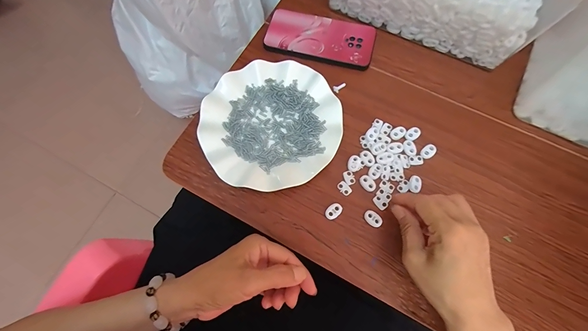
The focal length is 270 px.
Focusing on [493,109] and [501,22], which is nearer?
[501,22]

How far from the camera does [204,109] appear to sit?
36.2 cm

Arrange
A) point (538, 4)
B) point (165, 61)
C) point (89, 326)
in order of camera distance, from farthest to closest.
point (165, 61) > point (538, 4) > point (89, 326)

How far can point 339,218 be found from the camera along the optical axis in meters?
0.33

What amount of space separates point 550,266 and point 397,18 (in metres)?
0.38

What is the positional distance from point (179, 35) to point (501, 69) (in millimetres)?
616

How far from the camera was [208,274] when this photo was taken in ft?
0.83

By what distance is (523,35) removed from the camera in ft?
1.17

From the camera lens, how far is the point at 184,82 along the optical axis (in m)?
0.70

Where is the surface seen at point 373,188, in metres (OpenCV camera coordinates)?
(0.101, 0.030, 0.344)

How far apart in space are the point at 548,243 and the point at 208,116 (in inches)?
17.84

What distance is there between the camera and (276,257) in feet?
0.93

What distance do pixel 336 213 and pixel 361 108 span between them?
15.7cm

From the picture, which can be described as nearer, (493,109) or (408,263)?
(408,263)

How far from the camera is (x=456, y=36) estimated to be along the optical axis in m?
0.38

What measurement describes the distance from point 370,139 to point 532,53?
0.941 feet

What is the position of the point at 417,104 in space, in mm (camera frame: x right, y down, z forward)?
(177, -87, 386)

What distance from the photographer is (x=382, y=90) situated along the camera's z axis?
0.40 m

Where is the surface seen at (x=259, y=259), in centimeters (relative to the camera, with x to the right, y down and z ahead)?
(-3.6, 9.7, 27.8)

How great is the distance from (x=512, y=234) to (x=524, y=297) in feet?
0.23

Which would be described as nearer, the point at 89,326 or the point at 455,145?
the point at 89,326

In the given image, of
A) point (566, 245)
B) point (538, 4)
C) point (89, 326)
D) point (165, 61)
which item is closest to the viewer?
point (89, 326)

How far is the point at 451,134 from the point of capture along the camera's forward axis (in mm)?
366
